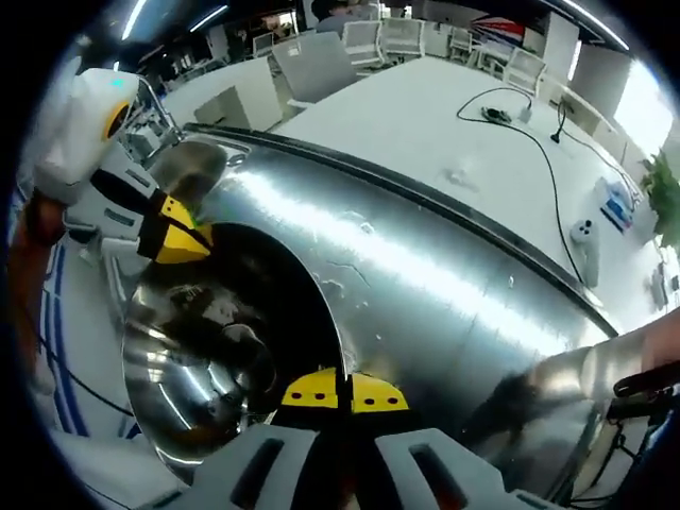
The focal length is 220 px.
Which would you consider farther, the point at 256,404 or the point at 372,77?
the point at 372,77

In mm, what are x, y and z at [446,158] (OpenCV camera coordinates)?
(173, -188, 350)

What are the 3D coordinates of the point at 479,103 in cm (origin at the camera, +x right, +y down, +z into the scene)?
(39.7, -49.2, 47.9)

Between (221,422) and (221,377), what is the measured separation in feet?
0.136

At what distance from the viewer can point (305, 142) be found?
1.020 feet

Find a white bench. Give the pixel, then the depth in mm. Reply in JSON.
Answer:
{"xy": [446, 128], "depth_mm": 400}

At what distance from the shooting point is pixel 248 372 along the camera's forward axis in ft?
0.519

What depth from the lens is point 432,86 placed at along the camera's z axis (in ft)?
1.743

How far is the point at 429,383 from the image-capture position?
165mm

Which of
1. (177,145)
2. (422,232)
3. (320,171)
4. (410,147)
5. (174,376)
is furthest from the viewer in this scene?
(177,145)

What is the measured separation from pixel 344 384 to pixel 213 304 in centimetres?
13.8

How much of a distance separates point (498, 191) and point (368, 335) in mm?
324

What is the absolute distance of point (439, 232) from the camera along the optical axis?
0.751ft

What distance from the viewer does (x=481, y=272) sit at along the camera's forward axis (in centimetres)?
20.5

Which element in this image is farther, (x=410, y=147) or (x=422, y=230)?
(x=410, y=147)

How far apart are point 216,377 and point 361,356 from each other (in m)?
0.131

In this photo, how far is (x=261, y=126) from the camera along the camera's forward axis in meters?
1.679

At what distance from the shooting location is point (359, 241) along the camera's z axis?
0.758ft
